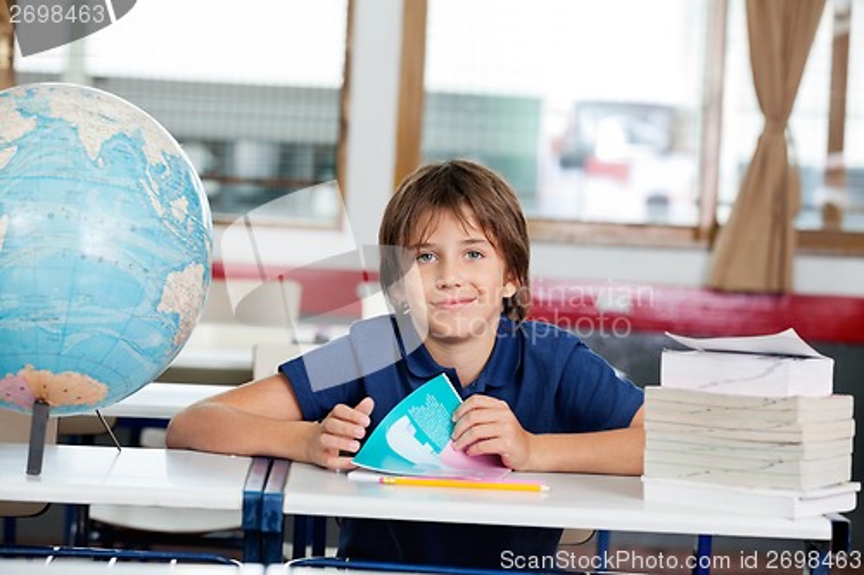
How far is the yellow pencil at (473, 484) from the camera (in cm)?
195.4
